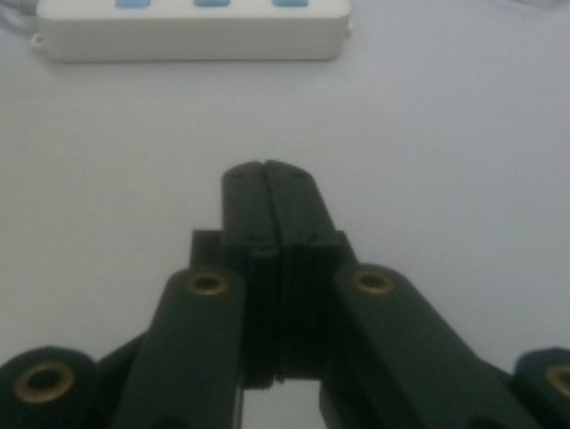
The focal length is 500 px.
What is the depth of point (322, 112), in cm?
25.2
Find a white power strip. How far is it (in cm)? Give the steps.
Position in the image: (181, 5)
Edges: (37, 7), (349, 7)
Apparent size = 349 - 37 = 312 px
Real size: about 16.4 cm
Depth = focal length * real size / apparent size = 500 * 16.4 / 312 = 26.3 cm
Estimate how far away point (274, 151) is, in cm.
23.4
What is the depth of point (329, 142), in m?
0.238
